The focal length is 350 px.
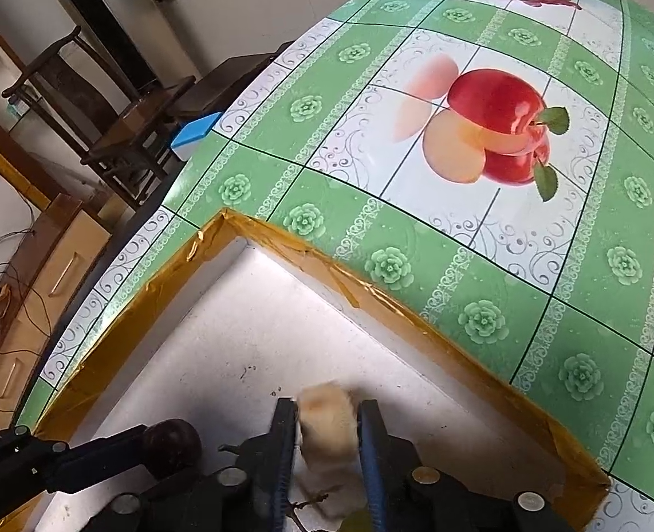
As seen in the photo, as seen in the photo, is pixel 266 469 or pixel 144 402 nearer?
pixel 266 469

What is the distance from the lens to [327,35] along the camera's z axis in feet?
0.748

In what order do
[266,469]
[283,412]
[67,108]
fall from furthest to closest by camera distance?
[67,108]
[283,412]
[266,469]

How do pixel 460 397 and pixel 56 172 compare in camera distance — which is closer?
pixel 460 397

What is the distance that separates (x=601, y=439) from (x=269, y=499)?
0.426 ft

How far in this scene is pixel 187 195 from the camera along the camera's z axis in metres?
0.206

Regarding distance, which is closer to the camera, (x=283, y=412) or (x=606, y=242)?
(x=283, y=412)

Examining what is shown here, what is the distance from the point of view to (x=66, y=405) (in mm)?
133

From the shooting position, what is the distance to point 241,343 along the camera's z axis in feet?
0.514

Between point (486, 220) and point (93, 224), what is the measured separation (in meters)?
1.648

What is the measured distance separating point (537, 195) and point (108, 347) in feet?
0.735

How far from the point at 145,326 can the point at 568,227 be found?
217mm

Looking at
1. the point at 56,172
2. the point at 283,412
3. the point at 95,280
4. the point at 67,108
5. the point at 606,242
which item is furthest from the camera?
the point at 56,172

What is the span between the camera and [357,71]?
0.203m

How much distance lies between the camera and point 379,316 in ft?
0.375

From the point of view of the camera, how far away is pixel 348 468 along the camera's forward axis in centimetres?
11.8

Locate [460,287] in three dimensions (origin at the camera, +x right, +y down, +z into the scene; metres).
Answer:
(0.060, 0.008, 0.150)

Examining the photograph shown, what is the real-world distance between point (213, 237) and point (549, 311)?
0.158 metres

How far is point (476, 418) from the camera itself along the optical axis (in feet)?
0.378

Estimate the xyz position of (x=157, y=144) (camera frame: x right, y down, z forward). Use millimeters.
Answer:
(-632, -484, 1180)

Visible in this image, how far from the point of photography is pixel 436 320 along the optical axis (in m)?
0.147

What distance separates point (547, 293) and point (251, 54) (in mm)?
1756

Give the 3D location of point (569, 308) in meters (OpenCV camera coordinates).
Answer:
(0.109, 0.015, 0.131)
